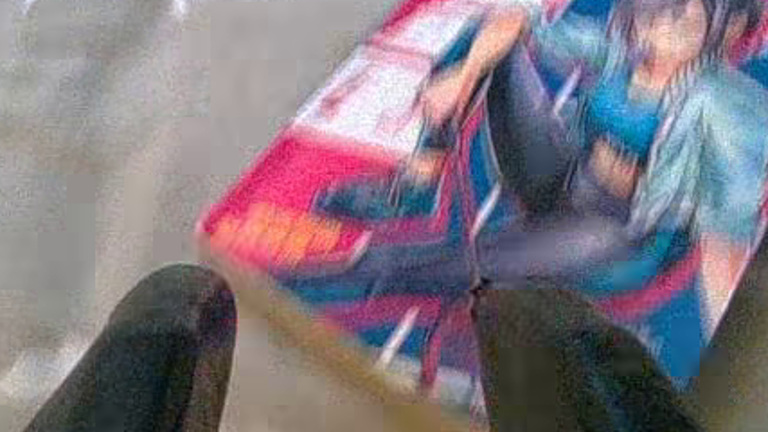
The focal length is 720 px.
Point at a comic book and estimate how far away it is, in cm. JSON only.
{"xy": [590, 107], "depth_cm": 20.1}
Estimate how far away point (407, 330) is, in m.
0.18
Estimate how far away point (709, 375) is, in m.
0.18
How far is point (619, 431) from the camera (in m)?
0.07
